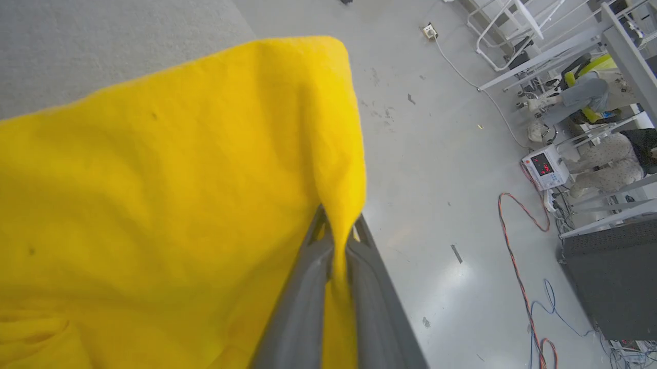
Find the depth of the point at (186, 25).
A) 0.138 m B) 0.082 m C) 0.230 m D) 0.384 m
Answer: C
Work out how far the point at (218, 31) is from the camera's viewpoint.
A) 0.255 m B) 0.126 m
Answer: A
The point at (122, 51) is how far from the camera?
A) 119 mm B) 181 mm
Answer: B
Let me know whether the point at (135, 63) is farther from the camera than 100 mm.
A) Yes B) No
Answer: A
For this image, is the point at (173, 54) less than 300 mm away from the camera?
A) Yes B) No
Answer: A
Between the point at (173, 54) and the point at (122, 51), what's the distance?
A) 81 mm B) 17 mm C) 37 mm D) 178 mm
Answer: C
